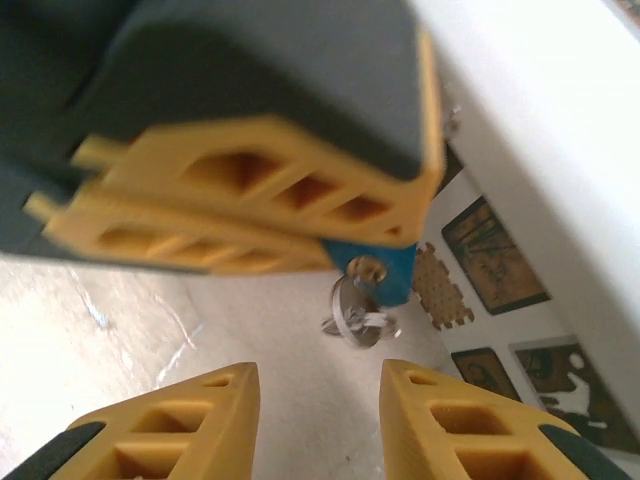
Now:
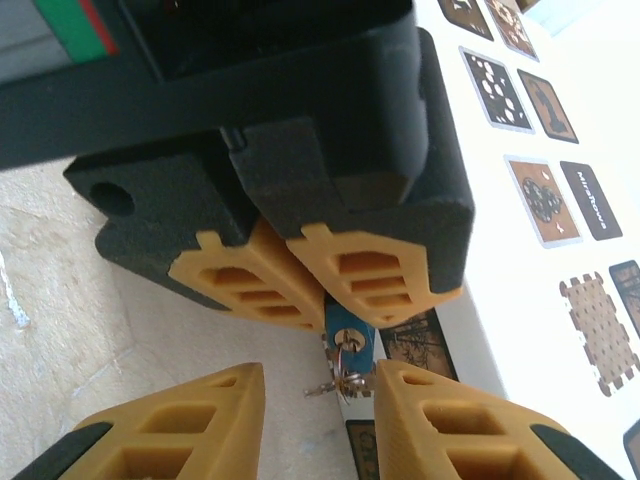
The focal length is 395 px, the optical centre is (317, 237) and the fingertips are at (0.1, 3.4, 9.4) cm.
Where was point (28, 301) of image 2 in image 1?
[103, 304]
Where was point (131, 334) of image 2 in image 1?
[197, 313]
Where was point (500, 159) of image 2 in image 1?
out of view
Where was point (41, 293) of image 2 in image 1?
[112, 295]
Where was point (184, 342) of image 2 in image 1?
[250, 309]
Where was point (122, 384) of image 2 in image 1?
[200, 359]
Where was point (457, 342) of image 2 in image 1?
[529, 239]
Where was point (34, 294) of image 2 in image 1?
[107, 297]
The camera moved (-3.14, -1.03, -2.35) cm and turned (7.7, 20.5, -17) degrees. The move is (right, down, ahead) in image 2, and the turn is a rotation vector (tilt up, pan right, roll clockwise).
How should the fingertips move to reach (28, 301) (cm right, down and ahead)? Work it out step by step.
Same point in image 1: (103, 304)
Lens distortion: small
Corrected for the turn = (103, 304) rotated by (-7.7, -20.5, 17) degrees = (-171, 276)
Shift in x = -171 - 28 = -199 px
Pixels from centre = -171 - 317 = -488 px
Depth = (focal length * move right - pixels from centre * move ahead) / shift = (395 * (-3.14) - (-488) * (-2.35)) / (-199) = (-1240.3 - 1146.8) / (-199) = -2387.1 / (-199) = 12.0 cm
Right of the camera = (x - centre x) * depth / focal length = (28 - 317) * 12.0 / 395 = -8.8 cm
Down from the camera = (y - centre y) * depth / focal length = (301 - 237) * 12.0 / 395 = 1.9 cm
Offset = (right, down, depth) - fingertips = (-8.8, 1.9, 12.0) - (0.1, 3.4, 9.4) = (-8.9, -1.5, 2.6) cm
Is that point where the fingertips would close? no
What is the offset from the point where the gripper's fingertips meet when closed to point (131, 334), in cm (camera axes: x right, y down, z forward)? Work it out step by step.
Same point in image 1: (197, 313)
Lens distortion: small
Corrected for the turn = (197, 313) rotated by (-7.7, -20.5, 17) degrees = (-24, 319)
Shift in x = -24 - 131 = -155 px
Pixels from centre = -24 - 317 = -341 px
Depth = (focal length * move right - pixels from centre * move ahead) / shift = (395 * (-3.14) - (-341) * (-2.35)) / (-155) = (-1240.3 - 801.35) / (-155) = -2041.65 / (-155) = 13.2 cm
Right of the camera = (x - centre x) * depth / focal length = (131 - 317) * 13.2 / 395 = -6.2 cm
Down from the camera = (y - centre y) * depth / focal length = (334 - 237) * 13.2 / 395 = 3.2 cm
Offset = (right, down, depth) - fingertips = (-6.2, 3.2, 13.2) - (0.1, 3.4, 9.4) = (-6.3, -0.2, 3.8) cm
Is that point where the fingertips would close? no
